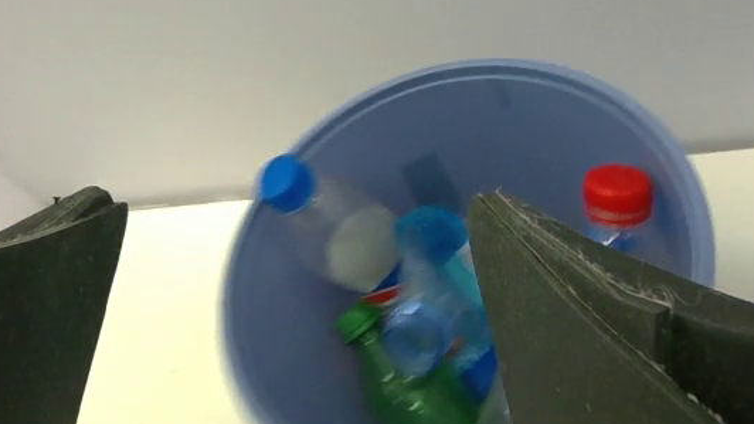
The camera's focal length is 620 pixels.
For a two-finger grasp, how wide is the blue-capped bottle @ (x=338, y=226), in metres?
Approximately 0.06 m.
Compute the norm of the vector from the bin @ (x=475, y=126) to the blue-capped bottle @ (x=338, y=226). Answer in metres.
Approximately 0.11 m.
